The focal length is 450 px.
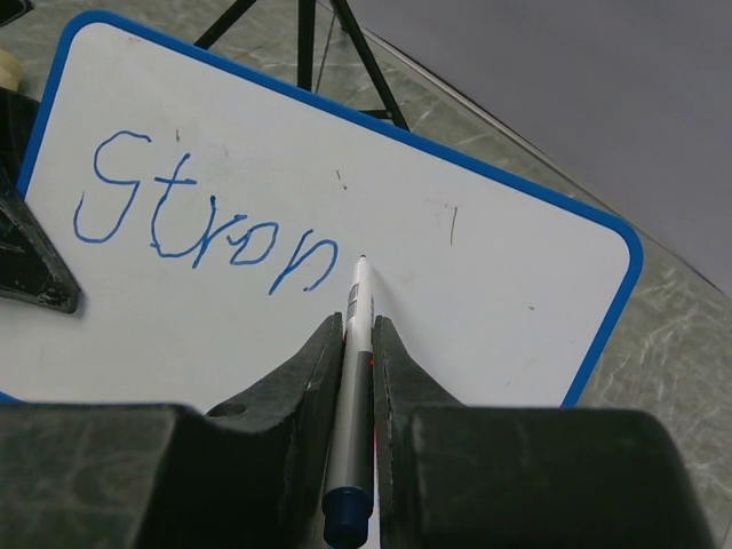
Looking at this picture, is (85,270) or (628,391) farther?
(628,391)

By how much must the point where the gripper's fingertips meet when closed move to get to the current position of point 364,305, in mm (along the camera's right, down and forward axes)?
(2, -6, 12)

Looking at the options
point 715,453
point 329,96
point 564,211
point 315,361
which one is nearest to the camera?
point 315,361

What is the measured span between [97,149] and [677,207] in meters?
0.644

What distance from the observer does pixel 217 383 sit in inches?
8.90

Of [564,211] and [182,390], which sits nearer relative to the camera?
[564,211]

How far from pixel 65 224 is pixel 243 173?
0.095m

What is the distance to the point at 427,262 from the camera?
21.1 centimetres

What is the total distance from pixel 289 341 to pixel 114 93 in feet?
0.480

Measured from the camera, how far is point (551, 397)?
21.2 centimetres

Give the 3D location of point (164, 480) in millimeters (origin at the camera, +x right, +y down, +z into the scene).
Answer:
(-16, 16, 34)

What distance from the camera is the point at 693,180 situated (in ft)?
1.799

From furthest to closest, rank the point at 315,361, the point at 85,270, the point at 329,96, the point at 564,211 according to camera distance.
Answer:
the point at 329,96 → the point at 85,270 → the point at 564,211 → the point at 315,361

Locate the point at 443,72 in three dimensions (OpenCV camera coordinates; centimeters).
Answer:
(10.9, -31.9, 71.7)

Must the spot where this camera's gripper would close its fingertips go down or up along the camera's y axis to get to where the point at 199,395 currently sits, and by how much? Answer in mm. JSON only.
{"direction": "down", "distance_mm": 44}

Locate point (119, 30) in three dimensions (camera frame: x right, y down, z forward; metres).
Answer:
(-0.120, -0.114, 0.210)

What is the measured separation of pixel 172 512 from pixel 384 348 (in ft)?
0.271

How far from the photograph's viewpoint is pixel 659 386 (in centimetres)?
50.7

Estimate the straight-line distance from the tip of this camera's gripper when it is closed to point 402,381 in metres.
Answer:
0.057

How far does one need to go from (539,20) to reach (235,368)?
22.56 inches

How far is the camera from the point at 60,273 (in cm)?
22.2

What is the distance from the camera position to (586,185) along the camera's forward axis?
2.140ft

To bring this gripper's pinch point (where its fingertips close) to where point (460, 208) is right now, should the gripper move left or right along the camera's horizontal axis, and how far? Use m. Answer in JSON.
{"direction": "right", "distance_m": 0.045}

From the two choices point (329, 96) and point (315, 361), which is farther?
point (329, 96)

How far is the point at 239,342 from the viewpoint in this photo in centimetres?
22.3

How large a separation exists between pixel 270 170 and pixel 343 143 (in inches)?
1.46

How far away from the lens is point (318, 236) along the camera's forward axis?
215mm
